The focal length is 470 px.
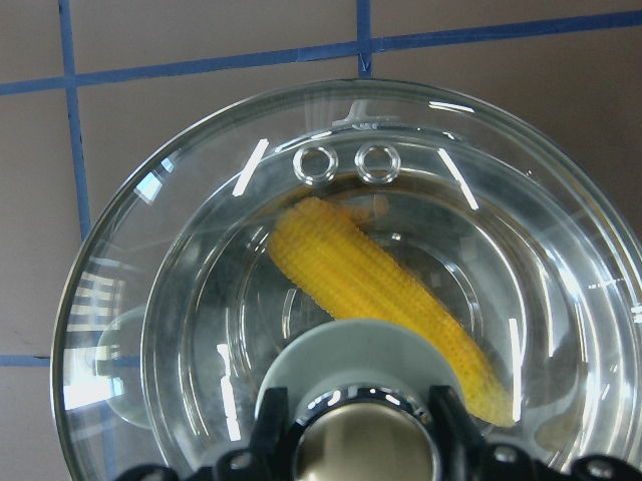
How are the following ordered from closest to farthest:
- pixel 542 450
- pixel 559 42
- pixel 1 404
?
pixel 542 450 < pixel 559 42 < pixel 1 404

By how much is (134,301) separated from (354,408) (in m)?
0.134

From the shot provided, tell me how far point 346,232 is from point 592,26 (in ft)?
0.759

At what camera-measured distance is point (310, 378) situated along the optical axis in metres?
0.150

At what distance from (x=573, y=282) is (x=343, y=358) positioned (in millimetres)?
138

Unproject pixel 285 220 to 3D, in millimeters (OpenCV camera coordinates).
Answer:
(-21, -11, 263)

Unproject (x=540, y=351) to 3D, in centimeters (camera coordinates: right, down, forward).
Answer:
(11.9, 6.1, 25.5)

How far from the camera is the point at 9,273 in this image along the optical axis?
0.412m

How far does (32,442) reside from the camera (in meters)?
0.424

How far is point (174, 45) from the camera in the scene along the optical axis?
369 mm

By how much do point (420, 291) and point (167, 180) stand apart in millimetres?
145

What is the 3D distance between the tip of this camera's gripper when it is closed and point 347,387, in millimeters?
27

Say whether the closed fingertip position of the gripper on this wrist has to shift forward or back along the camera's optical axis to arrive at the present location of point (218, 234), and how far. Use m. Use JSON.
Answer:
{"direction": "forward", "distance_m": 0.074}

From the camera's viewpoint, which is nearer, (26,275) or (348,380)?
(348,380)

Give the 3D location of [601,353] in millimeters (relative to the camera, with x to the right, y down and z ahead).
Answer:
(133, 54, 223)

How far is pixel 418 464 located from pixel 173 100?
33.3 centimetres

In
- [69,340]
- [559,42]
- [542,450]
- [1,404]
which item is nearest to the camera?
[69,340]

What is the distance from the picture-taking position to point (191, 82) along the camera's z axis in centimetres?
36.9

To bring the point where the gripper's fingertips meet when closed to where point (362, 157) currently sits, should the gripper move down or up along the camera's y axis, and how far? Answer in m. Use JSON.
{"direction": "up", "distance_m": 0.099}

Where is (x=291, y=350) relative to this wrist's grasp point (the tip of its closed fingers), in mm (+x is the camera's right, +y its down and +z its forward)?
(-23, -19, 3)

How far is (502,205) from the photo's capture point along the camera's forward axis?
235 millimetres

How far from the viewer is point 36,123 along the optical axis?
39.5 cm

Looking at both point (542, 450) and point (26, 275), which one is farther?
point (26, 275)

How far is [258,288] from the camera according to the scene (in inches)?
11.04

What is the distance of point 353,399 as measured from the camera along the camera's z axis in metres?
0.134

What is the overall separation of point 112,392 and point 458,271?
0.647 ft

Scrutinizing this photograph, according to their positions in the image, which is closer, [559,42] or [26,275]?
[559,42]
